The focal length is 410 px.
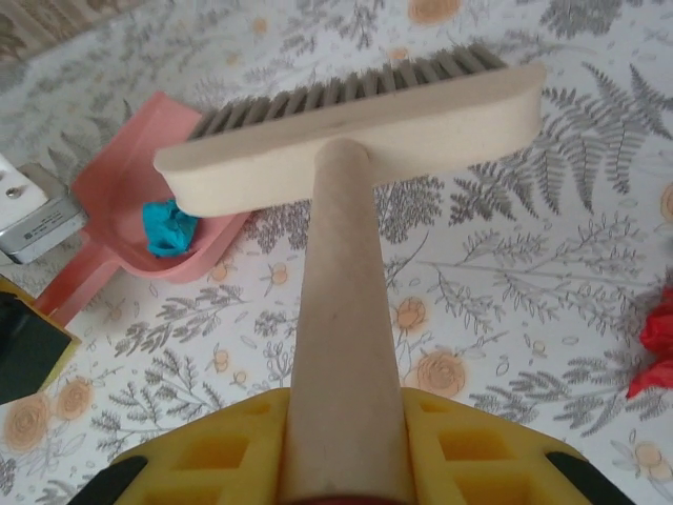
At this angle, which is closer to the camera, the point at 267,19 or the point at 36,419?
the point at 36,419

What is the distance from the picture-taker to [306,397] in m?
0.077

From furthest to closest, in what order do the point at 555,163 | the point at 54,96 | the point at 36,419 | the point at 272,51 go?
1. the point at 54,96
2. the point at 272,51
3. the point at 36,419
4. the point at 555,163

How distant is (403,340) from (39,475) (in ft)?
0.882

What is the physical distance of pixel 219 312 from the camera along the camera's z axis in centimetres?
28.7

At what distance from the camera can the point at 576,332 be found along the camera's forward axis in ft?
0.736

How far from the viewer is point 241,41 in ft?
1.228

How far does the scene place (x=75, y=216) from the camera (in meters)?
0.211

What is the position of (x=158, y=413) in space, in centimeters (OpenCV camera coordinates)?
(-12.2, 10.9, 27.4)

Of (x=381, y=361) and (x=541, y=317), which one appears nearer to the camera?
(x=381, y=361)

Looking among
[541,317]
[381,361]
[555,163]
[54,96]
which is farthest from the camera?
[54,96]

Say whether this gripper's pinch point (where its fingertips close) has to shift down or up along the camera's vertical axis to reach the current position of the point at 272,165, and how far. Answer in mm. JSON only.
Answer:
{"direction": "up", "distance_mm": 67}

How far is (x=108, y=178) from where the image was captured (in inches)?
12.71

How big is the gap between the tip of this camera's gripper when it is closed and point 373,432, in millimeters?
24

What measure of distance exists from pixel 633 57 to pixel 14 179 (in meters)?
0.375

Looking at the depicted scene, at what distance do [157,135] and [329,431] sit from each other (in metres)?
0.328

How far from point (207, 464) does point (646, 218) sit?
26.3 cm

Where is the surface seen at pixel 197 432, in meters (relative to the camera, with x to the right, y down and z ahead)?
(-0.026, 0.033, 0.075)

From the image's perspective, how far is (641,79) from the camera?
0.262m

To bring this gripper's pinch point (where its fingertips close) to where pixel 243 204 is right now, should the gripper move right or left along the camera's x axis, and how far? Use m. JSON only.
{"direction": "left", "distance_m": 0.040}

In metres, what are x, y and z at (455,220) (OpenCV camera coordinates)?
(0.075, -0.020, 0.264)

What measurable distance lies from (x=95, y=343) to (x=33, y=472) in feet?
0.305

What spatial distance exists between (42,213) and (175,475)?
18.6 cm

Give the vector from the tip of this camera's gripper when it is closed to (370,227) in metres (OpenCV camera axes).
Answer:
(0.007, -0.042, 0.020)

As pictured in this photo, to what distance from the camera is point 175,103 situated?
335mm

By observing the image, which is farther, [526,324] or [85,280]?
[85,280]

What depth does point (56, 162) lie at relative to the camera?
0.387 meters
